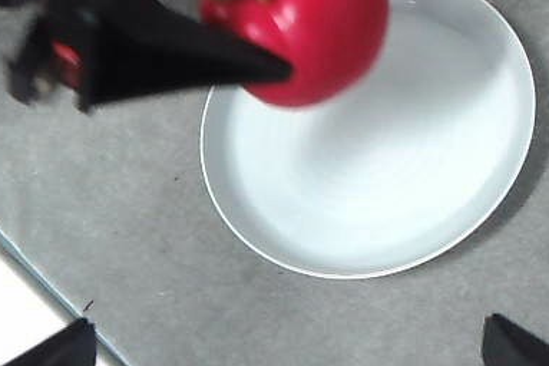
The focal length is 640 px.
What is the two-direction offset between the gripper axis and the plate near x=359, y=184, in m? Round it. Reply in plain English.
Shift 0.04 m right and 0.06 m down.
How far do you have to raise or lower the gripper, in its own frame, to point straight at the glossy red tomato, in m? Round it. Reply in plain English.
Nudge it 0.05 m up.
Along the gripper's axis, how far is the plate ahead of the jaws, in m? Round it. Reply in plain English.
Estimated 0.22 m.
